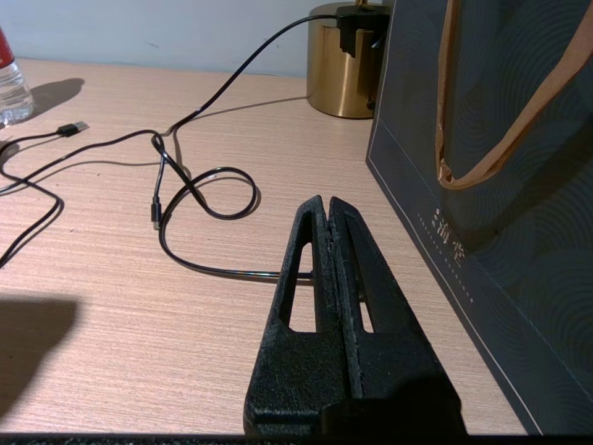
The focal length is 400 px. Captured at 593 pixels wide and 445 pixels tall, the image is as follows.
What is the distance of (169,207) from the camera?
14.16 inches

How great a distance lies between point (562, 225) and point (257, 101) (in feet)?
1.35

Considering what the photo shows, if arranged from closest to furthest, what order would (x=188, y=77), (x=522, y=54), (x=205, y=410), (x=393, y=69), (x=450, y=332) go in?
(x=522, y=54)
(x=205, y=410)
(x=450, y=332)
(x=393, y=69)
(x=188, y=77)

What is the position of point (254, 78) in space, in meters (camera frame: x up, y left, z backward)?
(0.208, 0.060, -0.576)

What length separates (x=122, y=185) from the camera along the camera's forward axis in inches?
15.26

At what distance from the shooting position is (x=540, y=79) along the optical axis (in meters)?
0.18

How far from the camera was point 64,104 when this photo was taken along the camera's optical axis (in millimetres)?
506

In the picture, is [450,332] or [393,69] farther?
[393,69]

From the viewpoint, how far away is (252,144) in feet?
1.46

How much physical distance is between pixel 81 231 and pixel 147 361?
0.484ft

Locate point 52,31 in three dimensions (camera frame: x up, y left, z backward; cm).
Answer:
(28.1, 36.0, -58.1)

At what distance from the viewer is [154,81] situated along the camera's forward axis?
1.832 ft

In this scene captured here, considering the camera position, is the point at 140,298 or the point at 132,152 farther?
the point at 132,152

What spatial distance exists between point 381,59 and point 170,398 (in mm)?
393

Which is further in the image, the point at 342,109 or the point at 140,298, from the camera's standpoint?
the point at 342,109

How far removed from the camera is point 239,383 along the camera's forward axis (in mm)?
243

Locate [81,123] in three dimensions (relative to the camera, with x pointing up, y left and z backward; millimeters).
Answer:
(115, 251, -463)

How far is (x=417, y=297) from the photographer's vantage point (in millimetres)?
300

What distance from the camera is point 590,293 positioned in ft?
0.58

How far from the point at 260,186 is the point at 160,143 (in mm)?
125

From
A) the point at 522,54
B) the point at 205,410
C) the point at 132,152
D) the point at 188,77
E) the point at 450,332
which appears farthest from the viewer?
the point at 188,77

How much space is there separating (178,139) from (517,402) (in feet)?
1.29

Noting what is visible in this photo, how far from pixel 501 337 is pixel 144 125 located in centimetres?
42.3
